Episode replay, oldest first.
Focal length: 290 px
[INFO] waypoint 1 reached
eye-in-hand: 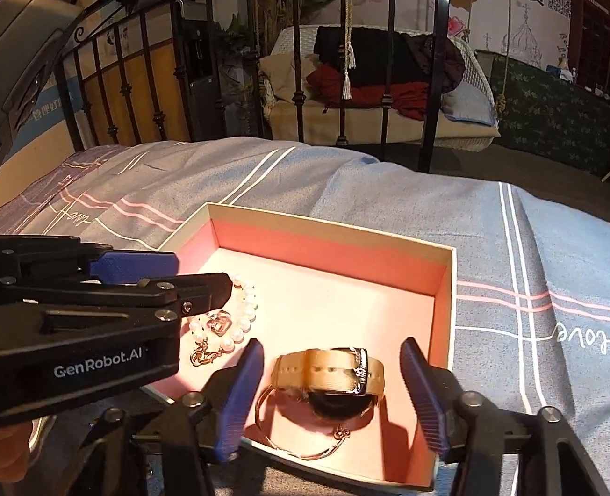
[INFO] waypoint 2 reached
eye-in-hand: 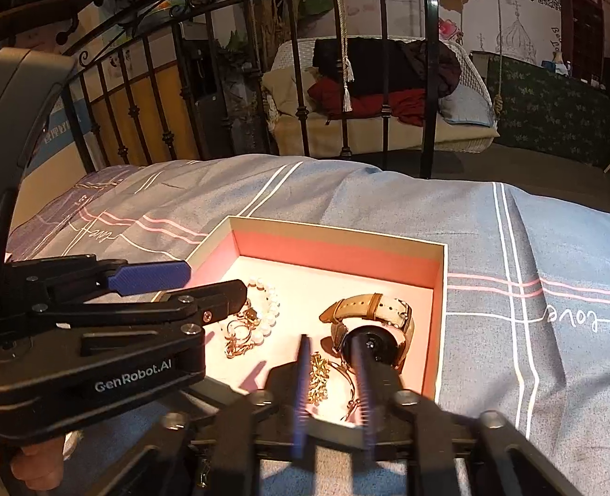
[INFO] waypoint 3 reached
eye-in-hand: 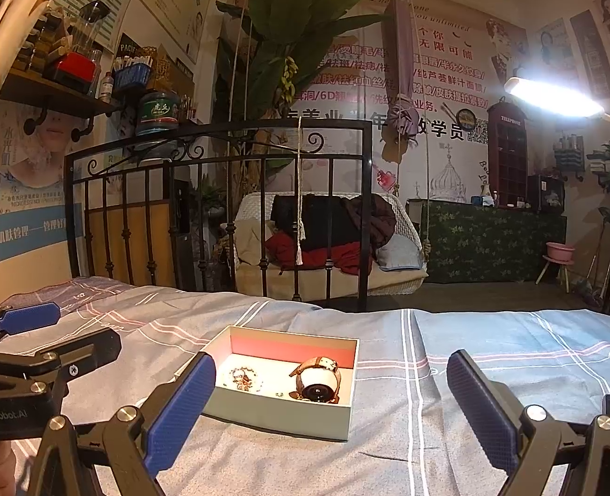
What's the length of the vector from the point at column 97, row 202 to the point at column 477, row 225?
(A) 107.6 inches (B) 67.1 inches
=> A
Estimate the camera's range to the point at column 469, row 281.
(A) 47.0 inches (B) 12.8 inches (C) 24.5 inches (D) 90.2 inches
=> D
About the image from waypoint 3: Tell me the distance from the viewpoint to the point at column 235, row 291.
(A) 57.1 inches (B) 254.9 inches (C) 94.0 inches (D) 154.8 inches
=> A
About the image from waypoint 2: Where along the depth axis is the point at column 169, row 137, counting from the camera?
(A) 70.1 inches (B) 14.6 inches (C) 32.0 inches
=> C
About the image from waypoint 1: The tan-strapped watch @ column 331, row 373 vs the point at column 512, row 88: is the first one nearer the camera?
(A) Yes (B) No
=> A
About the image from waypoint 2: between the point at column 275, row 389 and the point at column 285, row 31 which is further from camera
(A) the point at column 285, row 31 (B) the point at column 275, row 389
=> A
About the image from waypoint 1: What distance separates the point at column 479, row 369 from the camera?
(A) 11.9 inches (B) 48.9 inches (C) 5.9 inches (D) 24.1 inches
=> C
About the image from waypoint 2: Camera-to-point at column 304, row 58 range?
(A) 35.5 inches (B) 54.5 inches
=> B
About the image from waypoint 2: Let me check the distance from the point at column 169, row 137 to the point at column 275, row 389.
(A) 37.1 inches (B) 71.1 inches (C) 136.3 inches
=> A
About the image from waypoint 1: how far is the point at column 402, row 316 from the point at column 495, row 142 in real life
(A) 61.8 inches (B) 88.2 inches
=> B
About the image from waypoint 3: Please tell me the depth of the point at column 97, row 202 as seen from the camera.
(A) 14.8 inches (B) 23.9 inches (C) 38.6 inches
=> C
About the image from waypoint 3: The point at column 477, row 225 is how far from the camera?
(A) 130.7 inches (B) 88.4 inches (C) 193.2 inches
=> B
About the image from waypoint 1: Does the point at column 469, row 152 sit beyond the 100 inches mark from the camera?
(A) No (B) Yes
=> A
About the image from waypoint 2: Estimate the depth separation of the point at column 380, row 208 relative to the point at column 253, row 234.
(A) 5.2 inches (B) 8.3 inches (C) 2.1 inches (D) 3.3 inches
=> C
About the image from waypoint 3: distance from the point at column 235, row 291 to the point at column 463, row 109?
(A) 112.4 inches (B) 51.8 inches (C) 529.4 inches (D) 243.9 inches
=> A
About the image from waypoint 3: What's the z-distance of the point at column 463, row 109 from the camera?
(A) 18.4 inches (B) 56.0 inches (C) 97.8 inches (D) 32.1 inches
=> C
